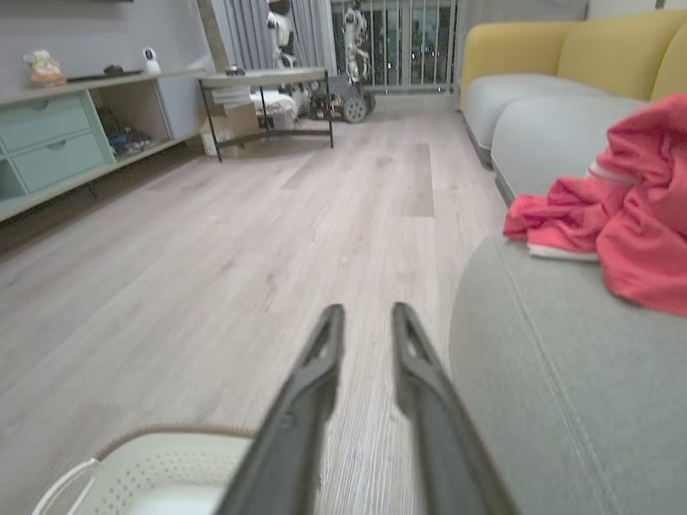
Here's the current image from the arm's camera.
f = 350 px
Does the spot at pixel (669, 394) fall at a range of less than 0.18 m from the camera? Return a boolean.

false

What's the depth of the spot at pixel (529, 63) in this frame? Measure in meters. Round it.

2.4 m

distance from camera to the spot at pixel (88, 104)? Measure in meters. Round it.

1.6 m

